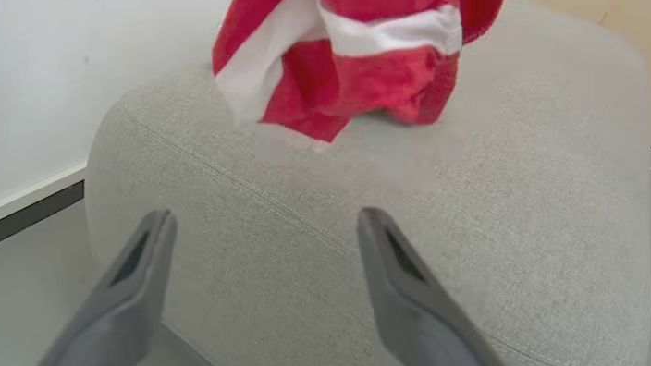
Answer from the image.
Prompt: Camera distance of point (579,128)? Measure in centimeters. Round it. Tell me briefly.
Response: Looks like 58 centimeters.

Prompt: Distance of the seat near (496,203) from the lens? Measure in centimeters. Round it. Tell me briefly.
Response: Depth: 42 centimeters.

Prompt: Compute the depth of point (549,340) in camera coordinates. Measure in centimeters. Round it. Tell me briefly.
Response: Looks like 34 centimeters.

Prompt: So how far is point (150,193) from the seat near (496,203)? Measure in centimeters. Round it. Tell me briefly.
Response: Just about 32 centimeters.

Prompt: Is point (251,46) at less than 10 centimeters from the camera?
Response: no

